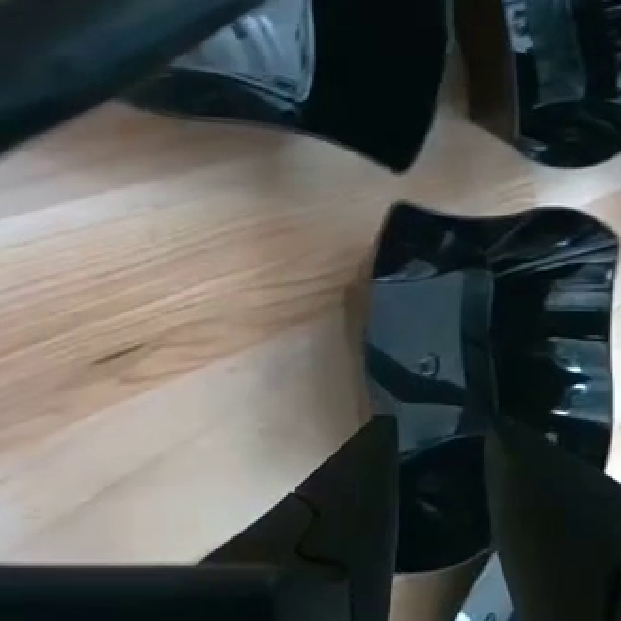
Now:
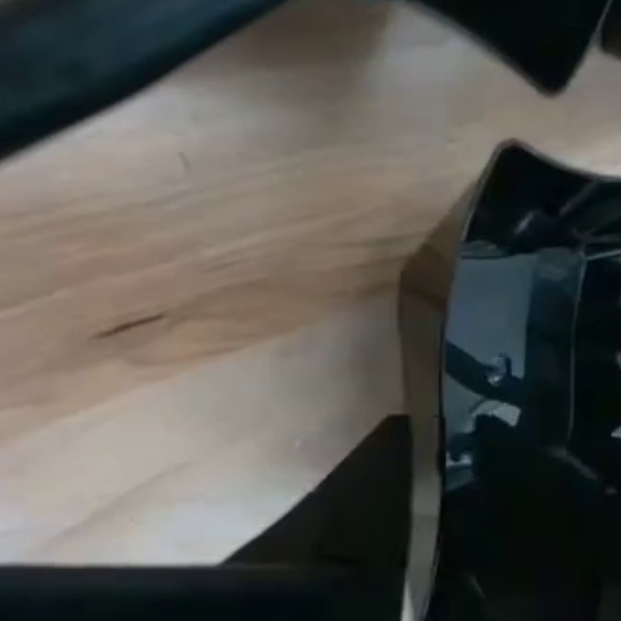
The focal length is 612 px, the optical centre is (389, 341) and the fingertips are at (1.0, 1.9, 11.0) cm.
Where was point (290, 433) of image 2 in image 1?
[247, 427]
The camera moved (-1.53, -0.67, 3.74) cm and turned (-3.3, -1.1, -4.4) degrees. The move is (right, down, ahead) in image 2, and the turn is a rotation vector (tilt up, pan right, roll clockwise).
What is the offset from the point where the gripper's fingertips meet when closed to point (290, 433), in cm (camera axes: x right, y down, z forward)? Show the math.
Same point in image 1: (247, 427)
Lens distortion: small
Corrected for the turn = (247, 427) rotated by (3.3, 1.1, 4.4) degrees = (255, 380)
Parallax in y = 380 - 433 = -53 px
Pixels from centre = 380 - 341 = 39 px
Depth = (focal length * move down - pixels from centre * move ahead) / parallax = (612 * (-0.67) - 39 * 3.74) / (-53) = (-410.04 - 145.86) / (-53) = -555.9 / (-53) = 10.5 cm
Right of the camera = (x - centre x) * depth / focal length = (290 - 389) * 10.5 / 612 = -1.7 cm
Down from the camera = (y - centre y) * depth / focal length = (433 - 341) * 10.5 / 612 = 1.6 cm
From the fingertips = (right, down, depth) - fingertips = (-1.7, 1.6, 10.5) - (1.0, 1.9, 11.0) = (-2.7, -0.3, -0.5) cm
Between the fingers? maybe
